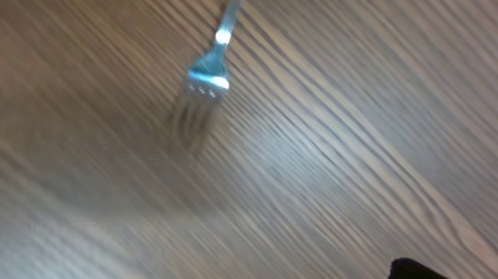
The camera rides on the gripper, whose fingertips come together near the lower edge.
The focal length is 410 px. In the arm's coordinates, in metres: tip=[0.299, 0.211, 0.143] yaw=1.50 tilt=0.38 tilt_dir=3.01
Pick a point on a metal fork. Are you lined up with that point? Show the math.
Metal fork: pixel (205, 86)
Spot straight below the gripper: (183, 166)
Error right in the picture ≈ 0.013 m
Error up in the picture ≈ 0.048 m
Picture right, in the arm's axes = (cos(yaw), sin(yaw)) = (cos(1.50), sin(1.50)) = (0.071, 0.997)
Picture up, in the arm's axes = (-sin(yaw), cos(yaw)) = (-0.997, 0.071)
Move = error right · picture right + error up · picture up = 0.013 · (0.071, 0.997) + 0.048 · (-0.997, 0.071) = (-0.047, 0.016) m
New position = tip + move = (0.299, 0.211) + (-0.047, 0.016) = (0.252, 0.227) m
Distance to move = √((-0.047)² + 0.016²) = 0.050 m
Lined up (within 0.02 m)? 0.050 ≥ 0.02, so no
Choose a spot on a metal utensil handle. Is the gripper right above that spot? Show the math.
Metal utensil handle: pixel (224, 36)
Spot straight below the gripper: (183, 166)
Error right in the picture ≈ 0.024 m
Error up in the picture ≈ 0.078 m
Picture right, in the arm's axes = (cos(yaw), sin(yaw)) = (cos(1.50), sin(1.50)) = (0.071, 0.997)
Picture up, in the arm's axes = (-sin(yaw), cos(yaw)) = (-0.997, 0.071)
Move = error right · picture right + error up · picture up = 0.024 · (0.071, 0.997) + 0.078 · (-0.997, 0.071) = (-0.076, 0.029) m
New position = tip + move = (0.299, 0.211) + (-0.076, 0.029) = (0.223, 0.240) m
Distance to move = √((-0.076)² + 0.029²) = 0.081 m
Lined up (within 0.02 m)? 0.081 ≥ 0.02, so no
